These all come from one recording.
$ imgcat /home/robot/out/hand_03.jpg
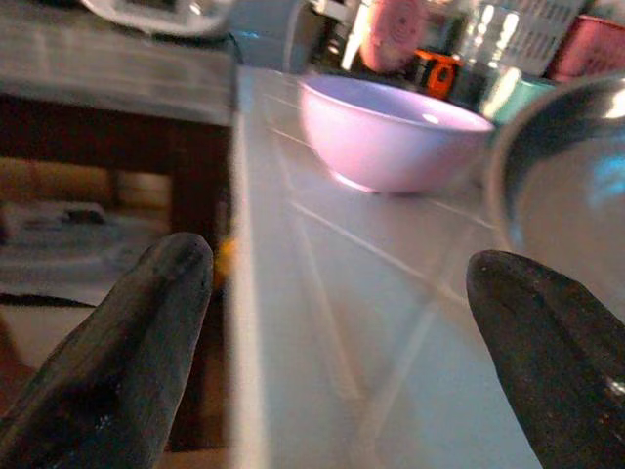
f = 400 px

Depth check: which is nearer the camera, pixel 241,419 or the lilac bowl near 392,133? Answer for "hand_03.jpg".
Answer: pixel 241,419
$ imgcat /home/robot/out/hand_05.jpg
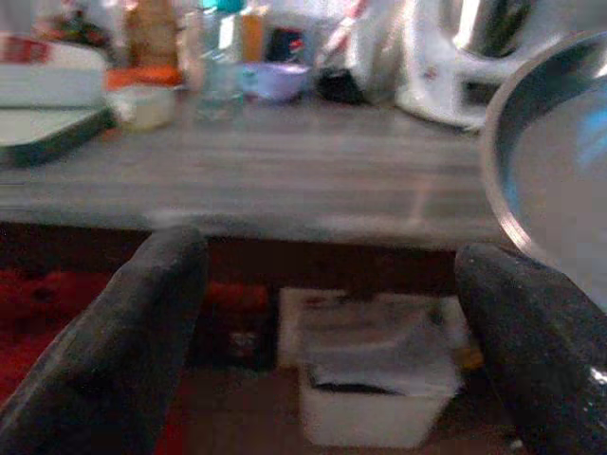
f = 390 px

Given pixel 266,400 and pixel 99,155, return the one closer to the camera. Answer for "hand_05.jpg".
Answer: pixel 99,155
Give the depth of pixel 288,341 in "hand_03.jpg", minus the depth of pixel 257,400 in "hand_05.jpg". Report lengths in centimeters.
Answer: -81.2
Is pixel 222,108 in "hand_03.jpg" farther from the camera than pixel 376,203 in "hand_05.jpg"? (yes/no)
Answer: Yes.
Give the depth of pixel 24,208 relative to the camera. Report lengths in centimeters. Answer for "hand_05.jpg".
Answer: 31.8
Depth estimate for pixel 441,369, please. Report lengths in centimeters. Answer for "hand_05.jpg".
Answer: 80.3
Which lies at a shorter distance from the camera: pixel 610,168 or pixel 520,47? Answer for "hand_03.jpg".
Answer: pixel 610,168
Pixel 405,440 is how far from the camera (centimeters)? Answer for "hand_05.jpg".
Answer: 89.0
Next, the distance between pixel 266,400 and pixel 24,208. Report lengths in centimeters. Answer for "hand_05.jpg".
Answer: 80.2
